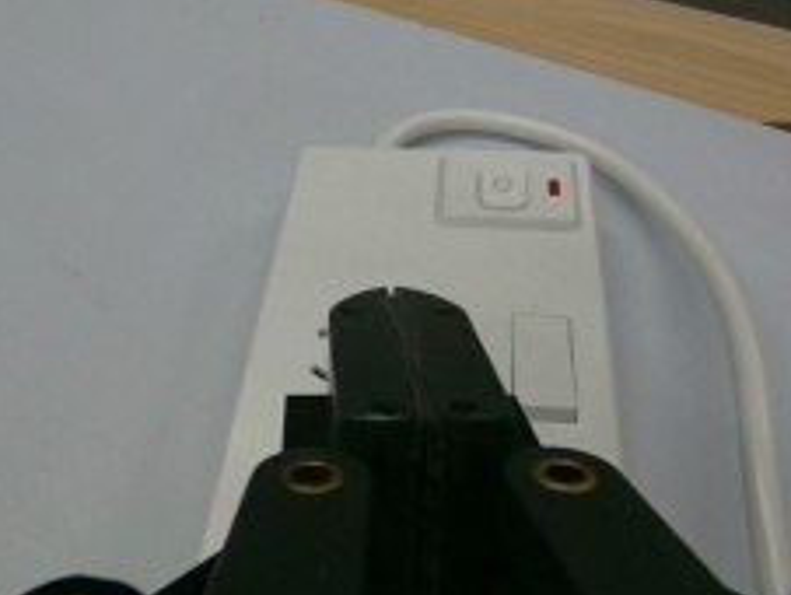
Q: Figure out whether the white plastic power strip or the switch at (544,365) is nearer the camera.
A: the switch
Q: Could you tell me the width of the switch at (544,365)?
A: 1.3 centimeters
